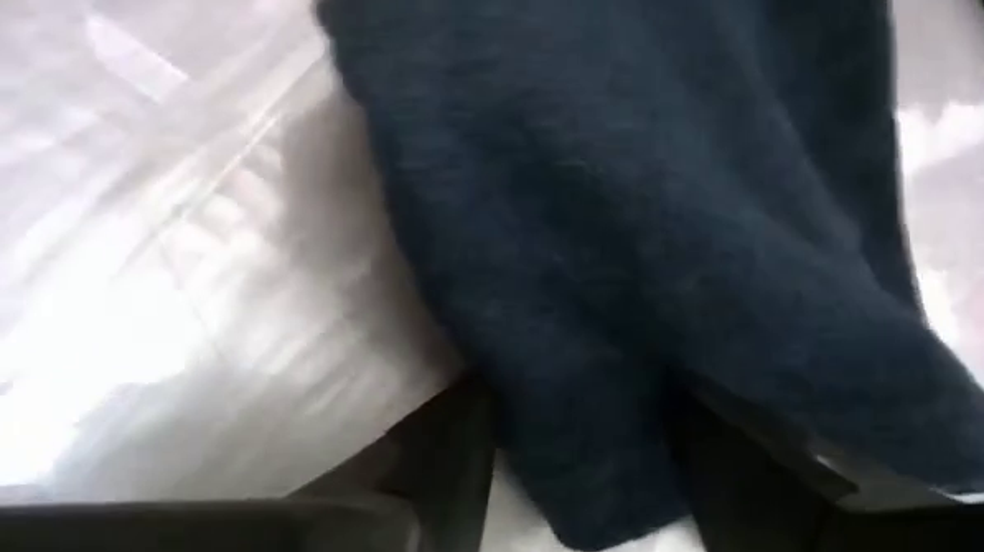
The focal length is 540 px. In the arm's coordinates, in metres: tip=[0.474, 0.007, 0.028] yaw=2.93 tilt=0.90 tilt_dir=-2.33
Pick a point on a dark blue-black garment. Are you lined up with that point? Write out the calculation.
Dark blue-black garment: at (698, 252)
Spot straight below the gripper: (581, 394)
Gap right in the picture ≈ 0.013 m
Gap up in the picture ≈ 0.025 m
Picture right, in the arm's axes = (cos(yaw), sin(yaw)) = (cos(2.93), sin(2.93)) = (-0.978, 0.210)
Picture up, in the arm's axes = (-sin(yaw), cos(yaw)) = (-0.210, -0.978)
Move = gap right × picture right + gap up × picture up = 0.013 × (-0.978, 0.210) + 0.025 × (-0.210, -0.978) = (-0.018, -0.022) m
New position = tip + move = (0.474, 0.007) + (-0.018, -0.022) = (0.456, -0.015) m
Length of the move = √((-0.018)² + (-0.022)²) = 0.028 m
Lined up (within 0.02 m)? 0.028 ≥ 0.02, so no
